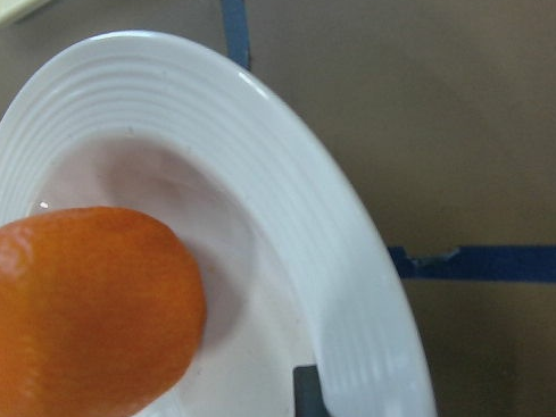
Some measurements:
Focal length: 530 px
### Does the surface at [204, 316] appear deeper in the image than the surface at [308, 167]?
Yes

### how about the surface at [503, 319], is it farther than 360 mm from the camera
No

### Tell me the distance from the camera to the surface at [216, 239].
Roughly 172 mm

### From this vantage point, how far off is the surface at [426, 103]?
Roughly 150 mm

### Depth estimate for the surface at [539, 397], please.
Roughly 142 mm

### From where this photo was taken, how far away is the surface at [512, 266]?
Roughly 142 mm

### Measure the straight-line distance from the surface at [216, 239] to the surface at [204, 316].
Roughly 27 mm

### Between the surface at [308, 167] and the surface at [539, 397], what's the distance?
Roughly 91 mm

